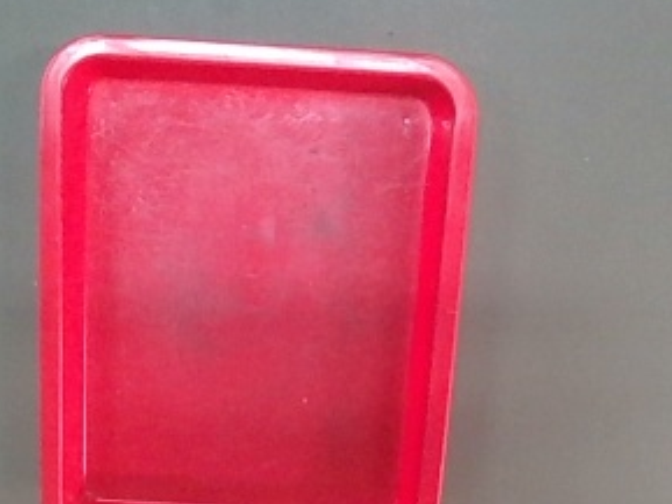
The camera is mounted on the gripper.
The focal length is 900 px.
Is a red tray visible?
Yep

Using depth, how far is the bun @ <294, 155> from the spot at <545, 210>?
Not in the image

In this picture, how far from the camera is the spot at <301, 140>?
22.9 inches

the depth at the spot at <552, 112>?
23.3 inches

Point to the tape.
No tape visible

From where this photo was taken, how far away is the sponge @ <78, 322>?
No sponge visible

